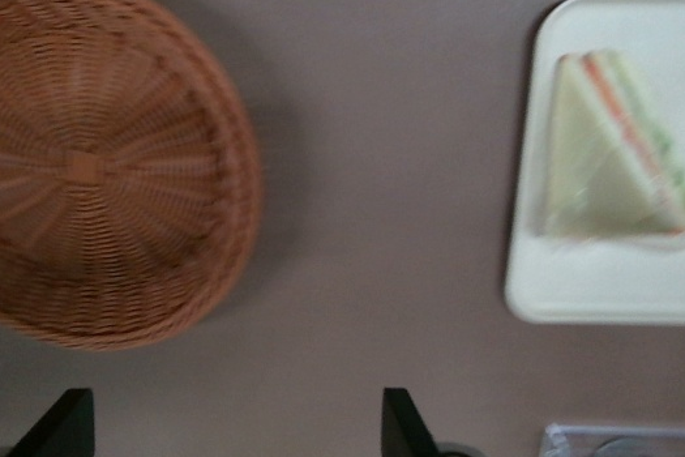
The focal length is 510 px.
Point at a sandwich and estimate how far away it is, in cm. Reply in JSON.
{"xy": [620, 182], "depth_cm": 40.5}
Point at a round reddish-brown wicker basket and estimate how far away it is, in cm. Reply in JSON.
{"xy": [72, 157], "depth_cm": 41.9}
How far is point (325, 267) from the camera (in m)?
0.441
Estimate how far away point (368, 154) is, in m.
0.411
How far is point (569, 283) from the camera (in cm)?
43.3
